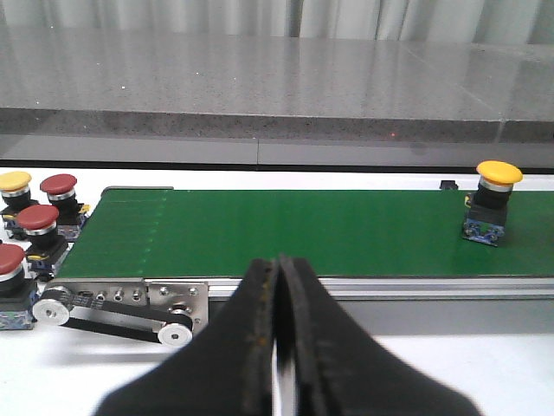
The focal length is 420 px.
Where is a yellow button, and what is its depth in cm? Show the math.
Position in the image: (499, 172)
Endpoints: (478, 172), (520, 172)
Apparent size = 520 - 478 = 42 px
Physical size ~ 3.9 cm
Depth = focal length * physical size / apparent size = 420 * 3.9 / 42 = 39.0 cm
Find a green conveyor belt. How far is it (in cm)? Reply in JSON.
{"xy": [154, 233], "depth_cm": 41.1}
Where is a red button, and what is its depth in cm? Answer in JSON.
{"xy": [61, 184], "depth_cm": 47.5}
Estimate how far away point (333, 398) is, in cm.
5.9
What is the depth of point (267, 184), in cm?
64.3
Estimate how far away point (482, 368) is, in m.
0.376
